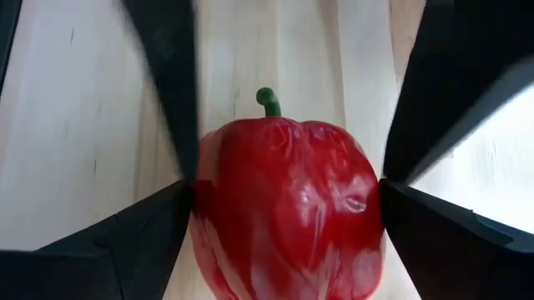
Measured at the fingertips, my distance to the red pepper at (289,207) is 0.033 meters.
